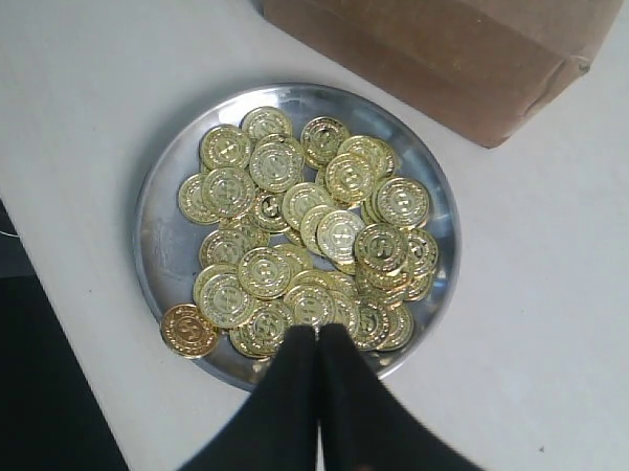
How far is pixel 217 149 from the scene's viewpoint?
0.34m

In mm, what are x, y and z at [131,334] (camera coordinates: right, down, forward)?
(-108, 58, 307)

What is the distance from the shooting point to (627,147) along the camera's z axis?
1.251 ft

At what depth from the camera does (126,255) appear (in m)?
0.32

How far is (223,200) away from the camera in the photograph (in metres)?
0.33

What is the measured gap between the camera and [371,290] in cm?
32.3

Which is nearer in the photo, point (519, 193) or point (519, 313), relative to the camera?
point (519, 313)

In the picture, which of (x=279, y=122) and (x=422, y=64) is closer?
(x=422, y=64)

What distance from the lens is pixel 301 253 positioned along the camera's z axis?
1.075ft

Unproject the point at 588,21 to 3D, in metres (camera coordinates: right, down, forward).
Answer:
(0.145, -0.113, 0.274)

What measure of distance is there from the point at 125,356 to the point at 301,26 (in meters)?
0.25

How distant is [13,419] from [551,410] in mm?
345

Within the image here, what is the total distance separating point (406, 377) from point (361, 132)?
0.16m

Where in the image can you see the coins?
(289, 214)

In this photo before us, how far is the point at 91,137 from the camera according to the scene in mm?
338

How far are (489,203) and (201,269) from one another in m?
0.20

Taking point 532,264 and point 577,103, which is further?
point 577,103

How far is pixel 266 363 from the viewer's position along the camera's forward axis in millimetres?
305
